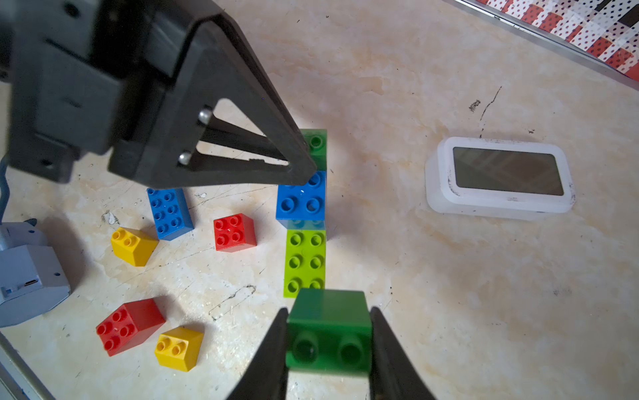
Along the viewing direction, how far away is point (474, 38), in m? 0.347 metres.
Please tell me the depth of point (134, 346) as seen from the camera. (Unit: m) 0.234 metres.
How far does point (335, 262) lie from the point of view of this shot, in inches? 10.4 inches.
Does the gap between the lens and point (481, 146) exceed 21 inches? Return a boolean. False
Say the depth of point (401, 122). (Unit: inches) 12.2 inches.
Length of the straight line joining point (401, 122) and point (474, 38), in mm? 187 millimetres.
